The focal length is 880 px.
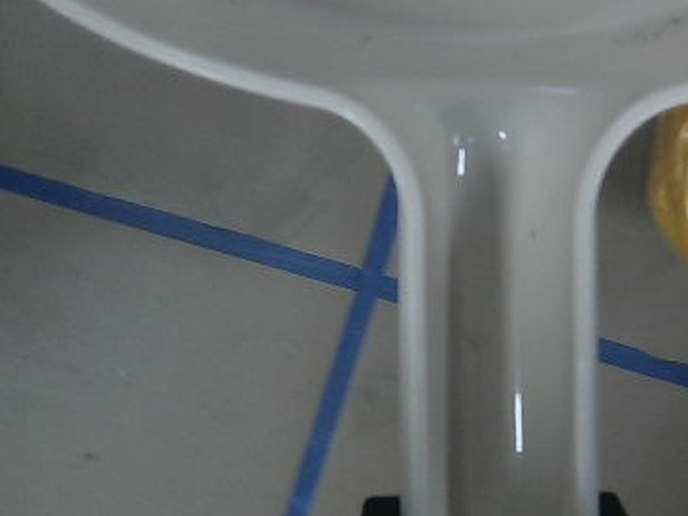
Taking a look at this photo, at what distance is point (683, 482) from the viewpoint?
361mm

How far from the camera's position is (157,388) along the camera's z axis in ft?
1.233

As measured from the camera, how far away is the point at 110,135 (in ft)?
1.163

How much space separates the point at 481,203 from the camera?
140mm

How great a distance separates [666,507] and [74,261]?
0.267 meters

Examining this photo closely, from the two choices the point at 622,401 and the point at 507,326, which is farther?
the point at 622,401

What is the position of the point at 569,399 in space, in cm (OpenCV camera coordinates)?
(3.5, 2.2, 13.3)

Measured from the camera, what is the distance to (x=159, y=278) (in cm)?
36.5

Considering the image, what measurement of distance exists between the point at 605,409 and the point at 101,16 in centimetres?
27.2

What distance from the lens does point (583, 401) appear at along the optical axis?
13.4 centimetres

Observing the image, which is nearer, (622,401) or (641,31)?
(641,31)

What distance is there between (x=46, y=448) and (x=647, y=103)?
32.3 centimetres

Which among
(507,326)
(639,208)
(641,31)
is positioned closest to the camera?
(507,326)

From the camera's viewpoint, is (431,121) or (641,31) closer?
(431,121)

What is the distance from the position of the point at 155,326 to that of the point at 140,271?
0.024 m

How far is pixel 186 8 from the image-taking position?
0.178m

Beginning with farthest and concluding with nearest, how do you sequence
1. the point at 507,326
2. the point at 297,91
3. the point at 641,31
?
the point at 641,31
the point at 297,91
the point at 507,326

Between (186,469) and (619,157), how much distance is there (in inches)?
8.73

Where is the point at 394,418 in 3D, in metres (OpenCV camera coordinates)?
(0.021, 0.067, 0.369)

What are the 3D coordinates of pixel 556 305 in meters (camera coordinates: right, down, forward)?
(0.033, 0.007, 0.134)

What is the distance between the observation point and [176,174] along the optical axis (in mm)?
355

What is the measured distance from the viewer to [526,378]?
0.135m
